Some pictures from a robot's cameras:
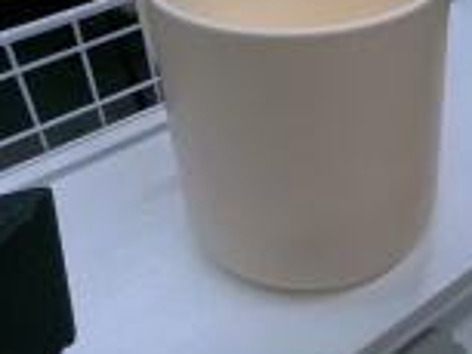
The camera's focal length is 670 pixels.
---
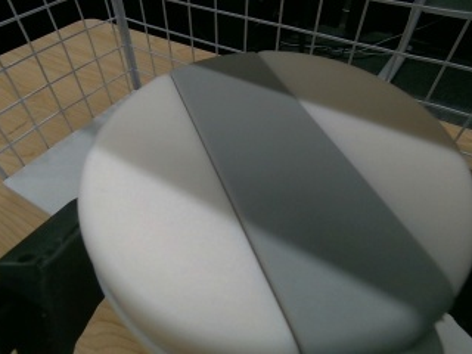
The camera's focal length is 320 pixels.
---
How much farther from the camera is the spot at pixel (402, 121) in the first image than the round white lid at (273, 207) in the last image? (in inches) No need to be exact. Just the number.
4
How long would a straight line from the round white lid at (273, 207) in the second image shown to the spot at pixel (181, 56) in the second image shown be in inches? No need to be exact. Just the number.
15
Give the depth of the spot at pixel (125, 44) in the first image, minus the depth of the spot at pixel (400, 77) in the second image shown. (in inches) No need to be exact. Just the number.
19
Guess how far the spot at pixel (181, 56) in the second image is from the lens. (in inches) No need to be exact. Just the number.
16
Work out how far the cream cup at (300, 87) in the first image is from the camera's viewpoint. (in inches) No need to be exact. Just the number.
6
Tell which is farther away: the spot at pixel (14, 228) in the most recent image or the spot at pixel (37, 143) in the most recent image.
spot at pixel (37, 143) in the most recent image
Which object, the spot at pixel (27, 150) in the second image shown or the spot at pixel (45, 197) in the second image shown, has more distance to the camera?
spot at pixel (27, 150) in the second image shown
